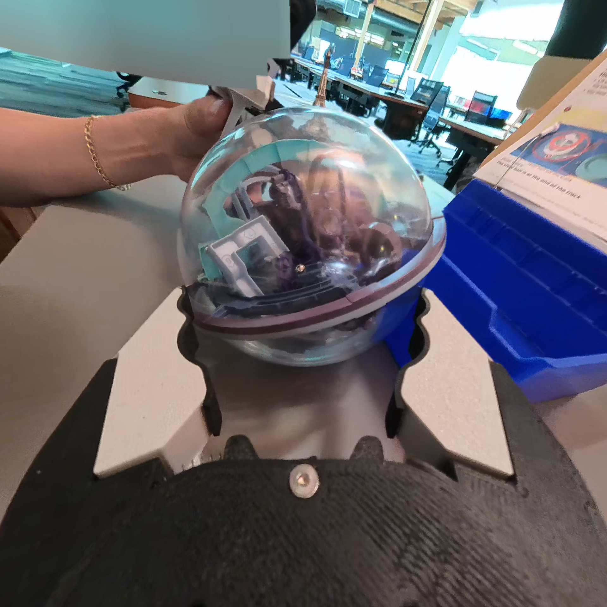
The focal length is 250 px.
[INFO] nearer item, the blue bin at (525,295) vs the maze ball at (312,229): maze ball
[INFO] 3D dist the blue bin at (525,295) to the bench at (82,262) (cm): 45.6
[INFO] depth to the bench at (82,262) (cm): 22.6
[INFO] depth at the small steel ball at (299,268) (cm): 10.9
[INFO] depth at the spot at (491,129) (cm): 193.0
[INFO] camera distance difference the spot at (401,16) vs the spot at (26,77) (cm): 180.4
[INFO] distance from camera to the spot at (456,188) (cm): 234.3
